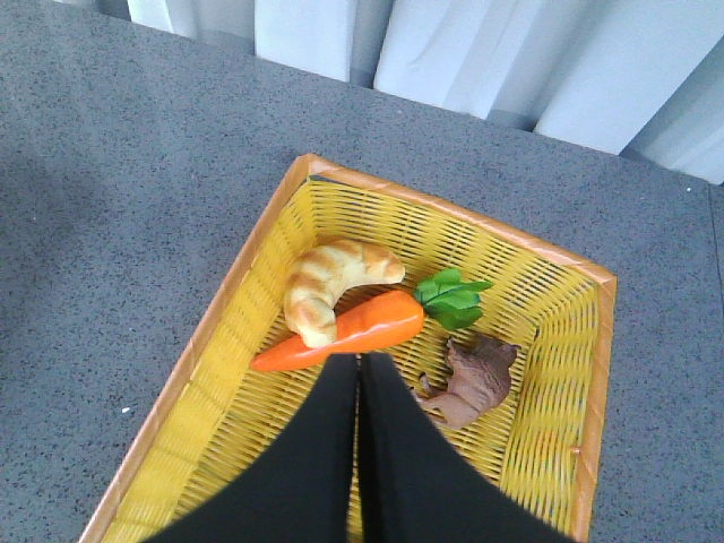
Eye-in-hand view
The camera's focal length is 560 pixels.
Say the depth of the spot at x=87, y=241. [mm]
471 mm or so.

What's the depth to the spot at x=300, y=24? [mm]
Somewhere near 548 mm.

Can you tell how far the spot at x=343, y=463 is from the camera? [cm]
Depth: 7.5 cm.

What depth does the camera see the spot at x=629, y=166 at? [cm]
That's 60.8 cm.

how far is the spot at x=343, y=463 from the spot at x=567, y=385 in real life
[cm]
~40.3 cm

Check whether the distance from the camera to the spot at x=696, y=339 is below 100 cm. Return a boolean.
True

